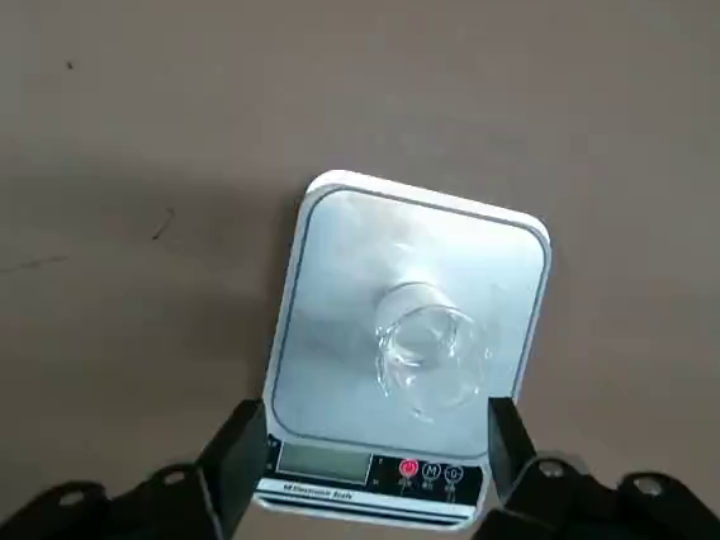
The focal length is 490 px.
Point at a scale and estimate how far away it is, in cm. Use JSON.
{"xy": [412, 295], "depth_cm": 26.6}
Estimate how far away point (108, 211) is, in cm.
27.2
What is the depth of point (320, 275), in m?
0.26
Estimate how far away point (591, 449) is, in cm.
32.7
